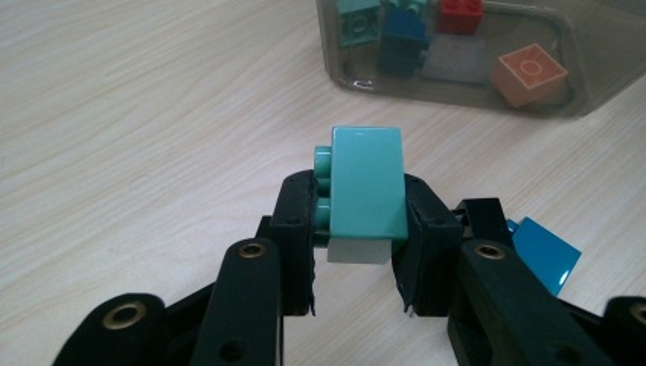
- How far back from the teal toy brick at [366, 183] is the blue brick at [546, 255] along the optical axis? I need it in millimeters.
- 66 mm
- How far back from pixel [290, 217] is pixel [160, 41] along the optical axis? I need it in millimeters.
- 208 mm
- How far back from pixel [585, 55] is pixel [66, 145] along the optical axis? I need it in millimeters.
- 54 mm
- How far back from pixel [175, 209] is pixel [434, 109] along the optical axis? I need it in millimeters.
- 33 mm
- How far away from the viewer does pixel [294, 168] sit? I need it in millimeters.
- 223 mm
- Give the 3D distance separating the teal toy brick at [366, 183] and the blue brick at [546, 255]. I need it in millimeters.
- 122 mm
